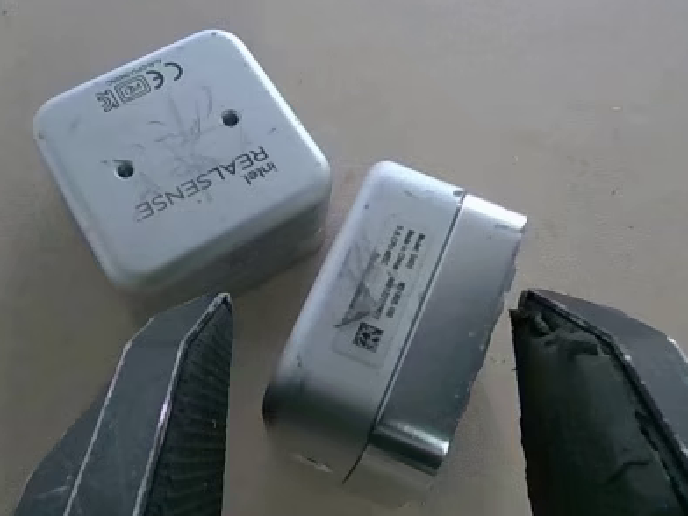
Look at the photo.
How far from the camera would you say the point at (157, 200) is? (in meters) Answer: 0.109
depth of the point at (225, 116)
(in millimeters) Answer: 118
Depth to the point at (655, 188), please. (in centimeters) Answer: 14.1
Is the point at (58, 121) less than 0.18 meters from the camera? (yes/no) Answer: Yes.
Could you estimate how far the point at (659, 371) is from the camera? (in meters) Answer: 0.070
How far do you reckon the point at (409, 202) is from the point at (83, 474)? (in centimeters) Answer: 6.1
